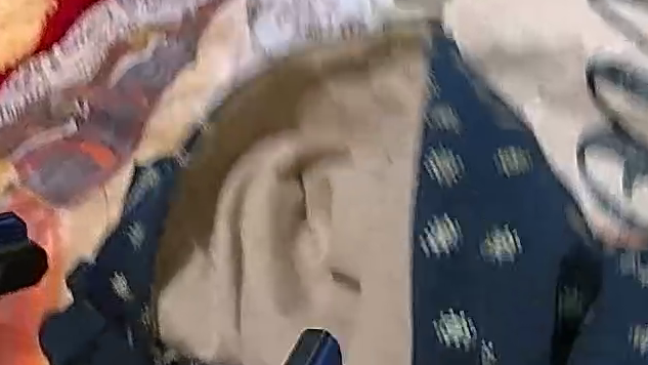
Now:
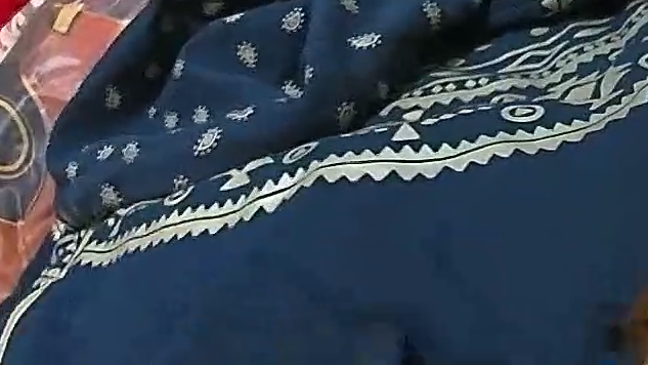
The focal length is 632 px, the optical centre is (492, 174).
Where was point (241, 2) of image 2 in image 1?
out of view
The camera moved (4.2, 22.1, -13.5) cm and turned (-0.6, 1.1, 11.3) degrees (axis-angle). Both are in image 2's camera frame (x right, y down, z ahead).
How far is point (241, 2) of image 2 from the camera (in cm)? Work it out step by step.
In image 1: out of view, so can't triangulate
Depth ≈ 29.0 cm
